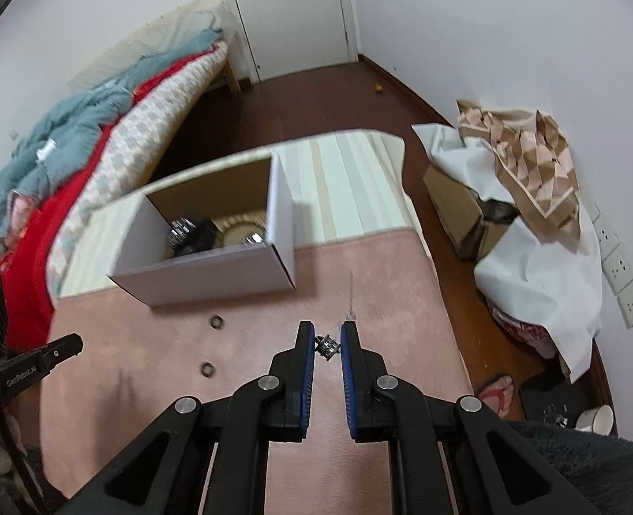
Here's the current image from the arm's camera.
**What's the distance from my viewpoint to the point at <340, 273>?
A: 12.8 centimetres
B: 49.6 centimetres
C: 6.5 centimetres
D: 25.2 centimetres**
D: 25.2 centimetres

**What's the distance from my viewpoint to the white cardboard box seen at <223, 269>?
A: 21.5 centimetres
B: 36.7 centimetres
C: 12.6 centimetres
D: 62.8 centimetres**
A: 21.5 centimetres

**What's the distance from my viewpoint to the point at <428, 385>?
A: 28.9 centimetres
B: 11.3 centimetres
C: 7.1 centimetres
D: 18.1 centimetres**
D: 18.1 centimetres

**What's the distance from my viewpoint to the point at <244, 399>?
A: 6.7 centimetres
B: 11.5 centimetres**
A: 6.7 centimetres

**What's the distance from my viewpoint to the point at <331, 176>?
A: 33.3 centimetres
B: 21.5 centimetres
C: 9.0 centimetres
D: 13.9 centimetres**
A: 33.3 centimetres

**What's the distance from my viewpoint to the point at <187, 67>?
A: 105.6 centimetres
B: 218.9 centimetres
C: 941.4 centimetres
D: 453.9 centimetres**
A: 105.6 centimetres

**Has the point at <275, 257> got more than 50 centimetres of space between it and the camera?
A: No
B: Yes**
A: No

